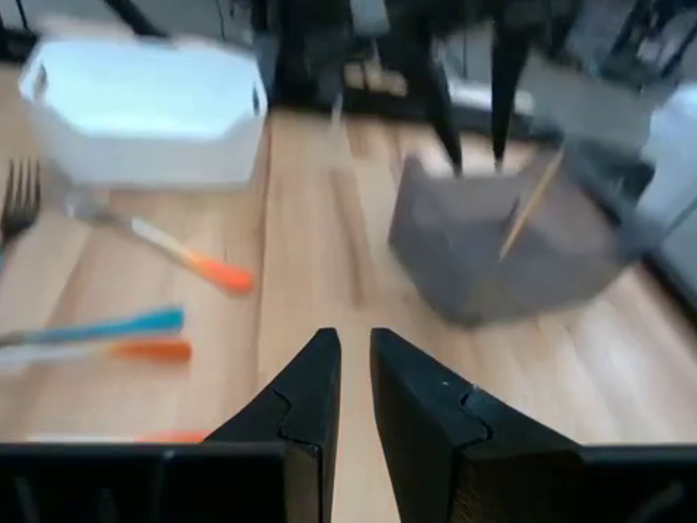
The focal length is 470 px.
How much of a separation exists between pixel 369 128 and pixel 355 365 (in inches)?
14.34

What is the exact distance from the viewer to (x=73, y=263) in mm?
330

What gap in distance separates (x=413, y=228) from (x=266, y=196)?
14.6cm

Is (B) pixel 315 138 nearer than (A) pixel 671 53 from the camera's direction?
Yes

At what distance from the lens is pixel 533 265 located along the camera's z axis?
32.5 centimetres

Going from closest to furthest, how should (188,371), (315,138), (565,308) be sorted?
(188,371) < (565,308) < (315,138)

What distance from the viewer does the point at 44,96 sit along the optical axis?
1.296ft

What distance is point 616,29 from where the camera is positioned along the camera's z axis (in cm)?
421.9

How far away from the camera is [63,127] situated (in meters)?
0.352

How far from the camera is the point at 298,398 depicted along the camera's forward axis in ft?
0.227

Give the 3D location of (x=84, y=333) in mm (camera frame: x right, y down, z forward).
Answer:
(-170, 46, 290)

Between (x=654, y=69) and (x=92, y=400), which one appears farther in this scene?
(x=654, y=69)

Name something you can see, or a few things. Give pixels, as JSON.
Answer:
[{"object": "grey tray", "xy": [494, 238]}]

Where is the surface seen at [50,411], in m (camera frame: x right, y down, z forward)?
(-0.166, 0.084, 0.248)

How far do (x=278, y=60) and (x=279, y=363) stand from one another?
1.374 ft

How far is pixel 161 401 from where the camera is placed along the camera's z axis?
0.886ft

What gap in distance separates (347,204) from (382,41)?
201 millimetres

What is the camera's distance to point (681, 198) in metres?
2.002
